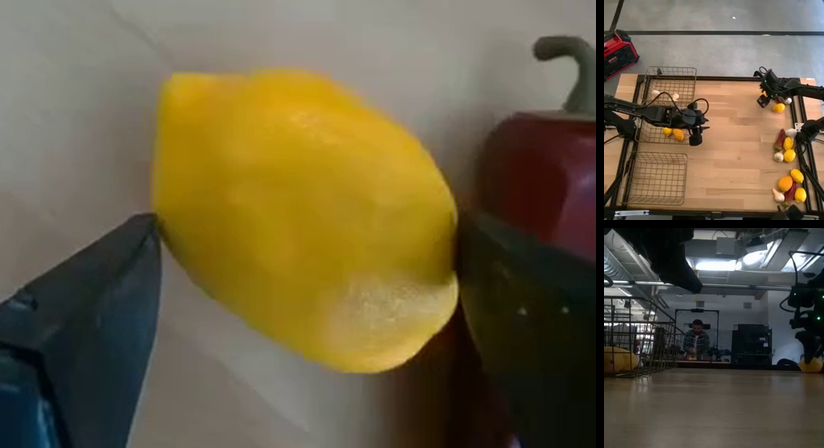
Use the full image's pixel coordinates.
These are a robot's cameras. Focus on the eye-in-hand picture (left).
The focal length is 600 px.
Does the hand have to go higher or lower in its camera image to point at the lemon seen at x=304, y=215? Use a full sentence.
As shown by the wrist cam, the gripper reaches the lemon seen at x=304, y=215 in aim by moving up.
